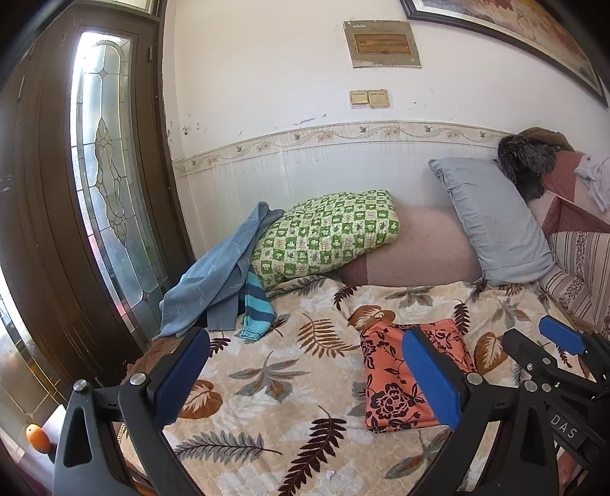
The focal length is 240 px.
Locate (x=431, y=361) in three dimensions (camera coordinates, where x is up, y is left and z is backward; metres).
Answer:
(-0.041, -0.053, -0.081)

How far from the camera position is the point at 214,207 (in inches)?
47.69

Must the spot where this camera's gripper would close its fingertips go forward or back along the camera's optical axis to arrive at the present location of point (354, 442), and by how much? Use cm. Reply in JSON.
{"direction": "forward", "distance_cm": 17.9}

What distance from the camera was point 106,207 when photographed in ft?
2.28

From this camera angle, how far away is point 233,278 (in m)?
0.68

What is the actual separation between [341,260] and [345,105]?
0.70 metres

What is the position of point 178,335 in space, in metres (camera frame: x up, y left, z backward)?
(-0.223, 0.383, -0.614)

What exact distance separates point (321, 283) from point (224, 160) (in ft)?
2.72

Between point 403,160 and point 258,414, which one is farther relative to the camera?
point 403,160

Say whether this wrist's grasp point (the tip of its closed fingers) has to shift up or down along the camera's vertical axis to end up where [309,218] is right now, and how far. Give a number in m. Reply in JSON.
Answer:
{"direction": "up", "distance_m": 0.191}

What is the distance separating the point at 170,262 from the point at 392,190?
45.75 inches

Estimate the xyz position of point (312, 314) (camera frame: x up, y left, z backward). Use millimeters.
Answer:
(-152, -25, -675)

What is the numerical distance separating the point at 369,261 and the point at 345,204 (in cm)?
22.1

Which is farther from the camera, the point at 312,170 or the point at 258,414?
the point at 312,170

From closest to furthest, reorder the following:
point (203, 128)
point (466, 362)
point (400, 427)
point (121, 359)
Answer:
point (400, 427)
point (466, 362)
point (121, 359)
point (203, 128)

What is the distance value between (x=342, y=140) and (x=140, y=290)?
1.15 metres

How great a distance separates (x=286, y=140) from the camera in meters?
0.98

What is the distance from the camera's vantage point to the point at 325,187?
40.83 inches

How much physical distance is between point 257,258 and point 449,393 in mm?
719

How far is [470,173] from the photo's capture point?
0.71 meters

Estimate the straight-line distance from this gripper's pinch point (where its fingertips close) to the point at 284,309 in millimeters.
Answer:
585

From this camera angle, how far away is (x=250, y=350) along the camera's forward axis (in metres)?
0.56

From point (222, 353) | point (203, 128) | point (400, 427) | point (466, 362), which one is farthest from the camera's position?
point (203, 128)

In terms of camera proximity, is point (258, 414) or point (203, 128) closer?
point (258, 414)

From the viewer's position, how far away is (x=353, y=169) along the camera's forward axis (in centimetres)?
97.3

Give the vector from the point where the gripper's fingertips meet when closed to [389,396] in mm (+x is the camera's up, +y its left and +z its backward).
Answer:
(-194, -145, -203)

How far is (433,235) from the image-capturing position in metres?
0.75
